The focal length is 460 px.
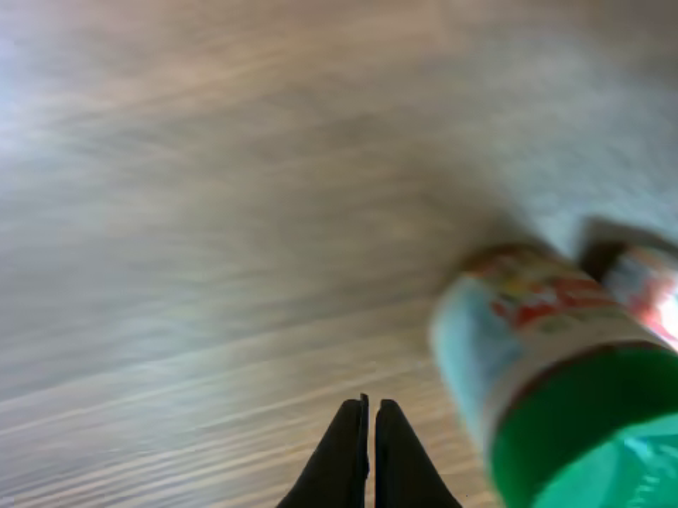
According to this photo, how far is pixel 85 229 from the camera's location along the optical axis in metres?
0.151

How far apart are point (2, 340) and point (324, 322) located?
0.112m

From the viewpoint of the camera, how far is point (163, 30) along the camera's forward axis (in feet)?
0.419

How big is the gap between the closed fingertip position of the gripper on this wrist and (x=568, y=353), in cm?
5.9

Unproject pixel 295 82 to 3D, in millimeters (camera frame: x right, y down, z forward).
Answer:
(-12, -51, 137)

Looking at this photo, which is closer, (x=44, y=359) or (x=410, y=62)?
(x=410, y=62)

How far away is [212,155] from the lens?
5.68 inches

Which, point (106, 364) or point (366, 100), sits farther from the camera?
point (106, 364)

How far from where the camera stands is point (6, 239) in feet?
0.493

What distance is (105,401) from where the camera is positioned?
0.183 metres

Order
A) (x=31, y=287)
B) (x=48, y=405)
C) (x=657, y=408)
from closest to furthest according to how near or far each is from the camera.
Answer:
(x=657, y=408) → (x=31, y=287) → (x=48, y=405)

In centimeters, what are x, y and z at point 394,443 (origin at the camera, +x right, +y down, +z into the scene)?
(0.9, 3.0, 7.1)

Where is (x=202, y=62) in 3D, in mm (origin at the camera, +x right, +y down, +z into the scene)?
(-38, -54, 132)

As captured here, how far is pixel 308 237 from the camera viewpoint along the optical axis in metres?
0.160

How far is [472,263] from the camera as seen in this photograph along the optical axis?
171 mm

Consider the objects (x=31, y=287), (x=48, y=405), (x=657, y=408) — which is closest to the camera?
(x=657, y=408)

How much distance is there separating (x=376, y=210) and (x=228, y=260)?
54 mm

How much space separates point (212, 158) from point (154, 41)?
3.5 centimetres

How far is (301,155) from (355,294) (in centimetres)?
5.6

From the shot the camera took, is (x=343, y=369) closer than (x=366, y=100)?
No

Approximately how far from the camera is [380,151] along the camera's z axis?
14.8 centimetres

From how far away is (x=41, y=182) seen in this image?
143 millimetres

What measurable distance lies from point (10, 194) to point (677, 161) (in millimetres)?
225

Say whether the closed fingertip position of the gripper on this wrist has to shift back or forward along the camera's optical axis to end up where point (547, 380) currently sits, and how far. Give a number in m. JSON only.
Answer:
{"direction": "forward", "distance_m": 0.020}

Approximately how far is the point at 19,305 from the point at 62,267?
22mm

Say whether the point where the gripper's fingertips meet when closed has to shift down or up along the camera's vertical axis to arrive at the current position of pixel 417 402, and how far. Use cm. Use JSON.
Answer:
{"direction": "down", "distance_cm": 3.2}

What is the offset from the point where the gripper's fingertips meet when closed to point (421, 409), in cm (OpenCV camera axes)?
(3.1, 3.6, 10.9)
